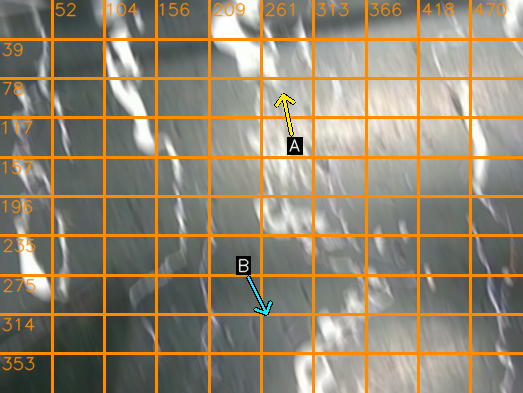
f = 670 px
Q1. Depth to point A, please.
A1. 29.2cm.

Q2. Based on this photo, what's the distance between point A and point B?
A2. 9.4cm.

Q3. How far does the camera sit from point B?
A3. 28.8cm.

